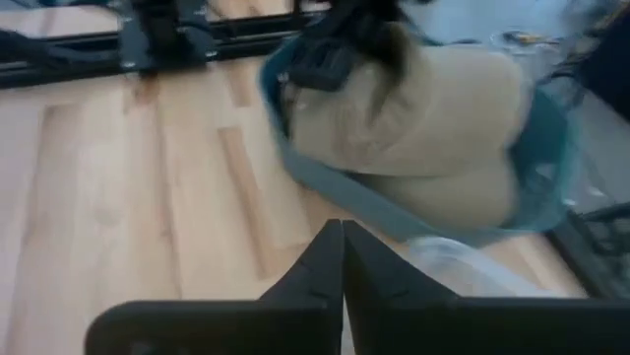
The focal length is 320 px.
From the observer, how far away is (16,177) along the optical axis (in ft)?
1.130

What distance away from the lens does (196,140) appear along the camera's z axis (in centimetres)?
39.2

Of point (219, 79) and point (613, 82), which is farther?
point (613, 82)

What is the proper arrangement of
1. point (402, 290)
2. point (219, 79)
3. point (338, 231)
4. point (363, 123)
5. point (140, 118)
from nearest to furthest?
point (402, 290) → point (338, 231) → point (363, 123) → point (140, 118) → point (219, 79)

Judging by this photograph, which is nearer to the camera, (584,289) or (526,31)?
(584,289)

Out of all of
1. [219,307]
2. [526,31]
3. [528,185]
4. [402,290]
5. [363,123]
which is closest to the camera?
[219,307]

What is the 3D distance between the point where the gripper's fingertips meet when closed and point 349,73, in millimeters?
174

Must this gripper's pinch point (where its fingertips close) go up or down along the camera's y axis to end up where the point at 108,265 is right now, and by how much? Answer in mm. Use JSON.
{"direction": "down", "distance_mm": 64}

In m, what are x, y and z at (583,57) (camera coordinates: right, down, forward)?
(1.492, -0.669, 1.742)

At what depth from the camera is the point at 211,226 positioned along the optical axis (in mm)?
335

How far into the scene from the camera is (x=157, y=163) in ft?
1.214

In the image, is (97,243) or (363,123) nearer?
(363,123)

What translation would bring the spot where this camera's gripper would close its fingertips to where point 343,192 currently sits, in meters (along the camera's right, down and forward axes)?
(0.020, -0.005, 0.214)

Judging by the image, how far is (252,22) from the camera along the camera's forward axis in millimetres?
503

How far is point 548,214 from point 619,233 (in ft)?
4.208

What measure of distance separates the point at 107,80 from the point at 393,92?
0.390m

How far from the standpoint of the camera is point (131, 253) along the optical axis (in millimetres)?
312

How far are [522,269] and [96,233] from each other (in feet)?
1.459

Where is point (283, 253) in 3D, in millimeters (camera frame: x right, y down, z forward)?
(-29, 76, 327)

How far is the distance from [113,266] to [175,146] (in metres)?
0.150

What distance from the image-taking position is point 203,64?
0.467m

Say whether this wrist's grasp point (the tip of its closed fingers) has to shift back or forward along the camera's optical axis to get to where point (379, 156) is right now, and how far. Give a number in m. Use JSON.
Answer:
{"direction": "forward", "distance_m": 0.166}

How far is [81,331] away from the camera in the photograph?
27.2cm

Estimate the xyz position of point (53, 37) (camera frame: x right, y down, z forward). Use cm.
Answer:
(-35.6, -19.4, 43.5)

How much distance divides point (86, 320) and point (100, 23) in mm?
438

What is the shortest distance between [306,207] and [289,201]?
0.065ft

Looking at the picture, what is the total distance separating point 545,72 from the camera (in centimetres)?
189.6
